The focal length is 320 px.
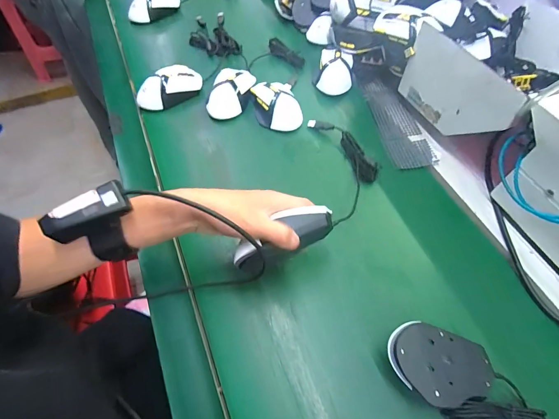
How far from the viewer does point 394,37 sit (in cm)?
53.7

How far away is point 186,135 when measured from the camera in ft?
1.976

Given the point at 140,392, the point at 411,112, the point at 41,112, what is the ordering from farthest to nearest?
the point at 41,112
the point at 411,112
the point at 140,392

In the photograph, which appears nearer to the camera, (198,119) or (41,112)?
(198,119)

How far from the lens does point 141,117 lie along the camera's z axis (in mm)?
599

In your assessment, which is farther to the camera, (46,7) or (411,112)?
(46,7)

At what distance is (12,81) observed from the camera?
2167 millimetres

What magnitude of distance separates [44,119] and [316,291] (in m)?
2.073

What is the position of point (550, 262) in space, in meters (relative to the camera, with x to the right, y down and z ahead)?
(0.368, 0.072, 0.432)

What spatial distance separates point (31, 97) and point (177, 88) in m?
1.991

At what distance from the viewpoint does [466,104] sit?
1.528 feet

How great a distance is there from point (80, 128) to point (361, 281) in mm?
1956

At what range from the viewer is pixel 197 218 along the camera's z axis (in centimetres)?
33.4

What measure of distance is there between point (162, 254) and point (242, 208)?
167mm

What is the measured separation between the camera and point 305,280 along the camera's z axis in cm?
44.8

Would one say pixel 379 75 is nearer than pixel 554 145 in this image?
No

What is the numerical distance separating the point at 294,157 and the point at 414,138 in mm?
212

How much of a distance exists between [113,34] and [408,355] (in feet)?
2.813

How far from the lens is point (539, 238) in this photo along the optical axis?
44.0 centimetres

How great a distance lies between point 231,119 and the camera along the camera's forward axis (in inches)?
22.99

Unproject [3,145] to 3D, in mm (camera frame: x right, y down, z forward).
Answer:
(-1513, -349, 1751)

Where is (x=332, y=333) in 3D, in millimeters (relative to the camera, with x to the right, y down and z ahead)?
(69, 161, 413)

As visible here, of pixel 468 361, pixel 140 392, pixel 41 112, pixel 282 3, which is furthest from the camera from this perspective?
pixel 41 112
